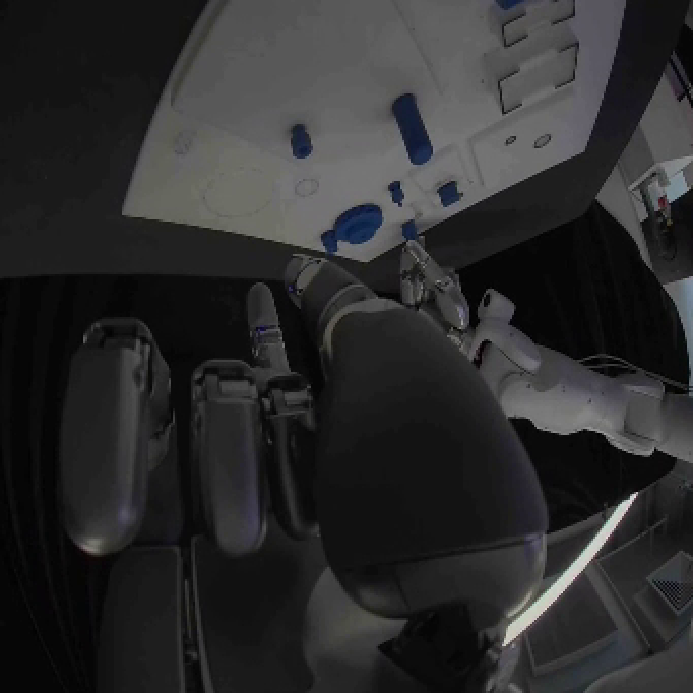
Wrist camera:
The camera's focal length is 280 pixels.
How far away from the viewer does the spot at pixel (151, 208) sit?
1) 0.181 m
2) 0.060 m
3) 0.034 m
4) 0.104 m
1
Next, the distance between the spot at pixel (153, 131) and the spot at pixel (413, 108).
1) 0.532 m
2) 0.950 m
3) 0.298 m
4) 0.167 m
4
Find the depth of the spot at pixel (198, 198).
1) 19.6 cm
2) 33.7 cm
1
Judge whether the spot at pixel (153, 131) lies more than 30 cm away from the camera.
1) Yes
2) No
2
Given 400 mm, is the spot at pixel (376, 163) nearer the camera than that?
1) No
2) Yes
2
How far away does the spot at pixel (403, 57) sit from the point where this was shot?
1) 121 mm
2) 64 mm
1
